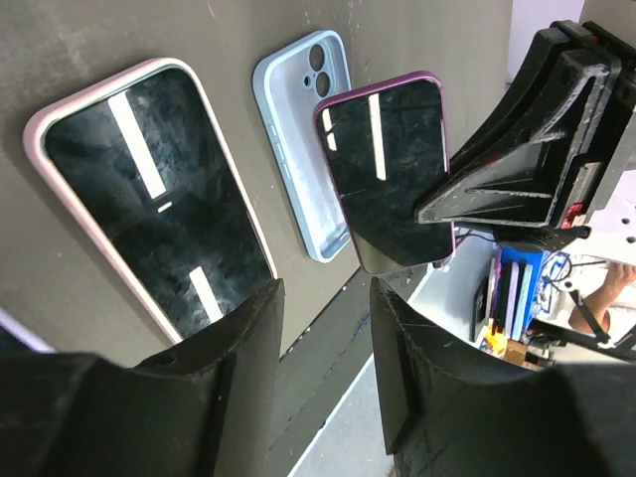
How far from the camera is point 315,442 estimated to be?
0.369m

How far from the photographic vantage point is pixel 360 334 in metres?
0.393

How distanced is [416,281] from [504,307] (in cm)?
39.6

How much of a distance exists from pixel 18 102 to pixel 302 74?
153 millimetres

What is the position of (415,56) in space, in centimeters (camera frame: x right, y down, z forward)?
(8.6, -17.0, 35.8)

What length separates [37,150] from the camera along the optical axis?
0.438ft

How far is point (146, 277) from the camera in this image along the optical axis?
180 millimetres

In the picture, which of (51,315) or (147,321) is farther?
(147,321)

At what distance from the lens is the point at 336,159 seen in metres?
0.225

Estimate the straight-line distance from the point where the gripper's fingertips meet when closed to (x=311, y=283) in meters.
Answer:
0.163

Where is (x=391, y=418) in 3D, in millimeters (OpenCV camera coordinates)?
(17, 44, 95)

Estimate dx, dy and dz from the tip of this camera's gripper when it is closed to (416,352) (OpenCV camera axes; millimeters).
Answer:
(18, 4, -70)

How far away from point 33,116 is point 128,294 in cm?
8.7

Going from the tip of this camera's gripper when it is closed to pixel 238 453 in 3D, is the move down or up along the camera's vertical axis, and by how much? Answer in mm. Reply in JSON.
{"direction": "down", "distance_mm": 23}

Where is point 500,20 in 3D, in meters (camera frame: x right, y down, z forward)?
(0.239, -0.295, 0.517)

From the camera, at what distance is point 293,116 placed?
0.796 feet

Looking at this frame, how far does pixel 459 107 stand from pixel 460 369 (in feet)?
1.545

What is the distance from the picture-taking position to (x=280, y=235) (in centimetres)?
26.6

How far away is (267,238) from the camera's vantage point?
0.843ft

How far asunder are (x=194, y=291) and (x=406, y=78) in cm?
15.6

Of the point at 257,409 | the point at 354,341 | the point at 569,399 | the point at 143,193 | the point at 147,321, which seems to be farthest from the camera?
the point at 354,341

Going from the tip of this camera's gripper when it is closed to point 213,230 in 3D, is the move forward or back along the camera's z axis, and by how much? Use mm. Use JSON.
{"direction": "forward", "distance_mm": 54}

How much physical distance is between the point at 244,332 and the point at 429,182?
181mm

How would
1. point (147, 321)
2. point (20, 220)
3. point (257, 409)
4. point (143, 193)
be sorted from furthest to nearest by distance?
point (147, 321), point (143, 193), point (20, 220), point (257, 409)

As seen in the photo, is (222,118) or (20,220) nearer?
(20,220)

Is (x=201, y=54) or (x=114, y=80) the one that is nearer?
(x=114, y=80)

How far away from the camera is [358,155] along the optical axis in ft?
0.739
